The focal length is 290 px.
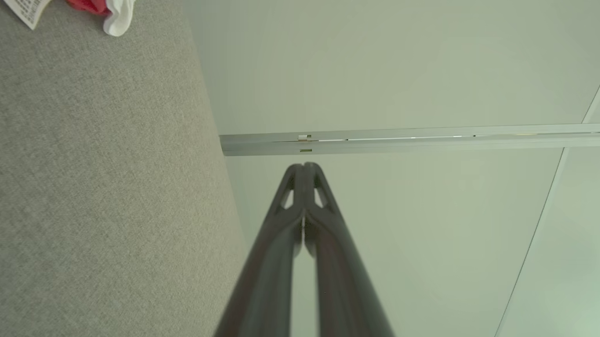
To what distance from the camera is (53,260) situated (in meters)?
0.151

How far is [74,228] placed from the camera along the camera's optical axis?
0.164 m

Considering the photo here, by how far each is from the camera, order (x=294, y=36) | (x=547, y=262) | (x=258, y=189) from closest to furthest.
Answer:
(x=294, y=36)
(x=258, y=189)
(x=547, y=262)

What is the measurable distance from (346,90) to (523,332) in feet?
4.585

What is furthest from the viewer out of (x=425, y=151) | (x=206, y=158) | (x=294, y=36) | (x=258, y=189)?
(x=258, y=189)

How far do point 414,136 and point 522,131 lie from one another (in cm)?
29.0

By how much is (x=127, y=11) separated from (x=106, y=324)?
0.696 feet

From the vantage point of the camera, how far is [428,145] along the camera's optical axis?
0.784 metres

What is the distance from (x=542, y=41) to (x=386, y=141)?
1.332 feet

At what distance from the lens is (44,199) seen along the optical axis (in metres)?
0.146

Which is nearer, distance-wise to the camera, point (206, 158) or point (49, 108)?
point (49, 108)

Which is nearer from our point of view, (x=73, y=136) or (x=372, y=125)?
(x=73, y=136)

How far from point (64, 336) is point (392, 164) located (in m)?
0.791

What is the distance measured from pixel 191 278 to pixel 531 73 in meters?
0.827

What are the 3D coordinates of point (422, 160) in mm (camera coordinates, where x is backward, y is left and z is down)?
(-818, -352, -25)

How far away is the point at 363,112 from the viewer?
0.732 metres

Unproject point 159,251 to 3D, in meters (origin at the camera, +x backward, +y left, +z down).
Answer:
(-0.250, 0.124, 0.074)

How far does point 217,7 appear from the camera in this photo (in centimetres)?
59.5

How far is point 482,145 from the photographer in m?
0.778

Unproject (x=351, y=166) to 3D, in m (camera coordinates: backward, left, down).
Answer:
(-0.839, -0.151, -0.008)

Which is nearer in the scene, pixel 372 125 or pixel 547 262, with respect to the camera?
pixel 372 125

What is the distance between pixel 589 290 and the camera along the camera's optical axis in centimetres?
111.7

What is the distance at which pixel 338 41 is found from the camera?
0.631m
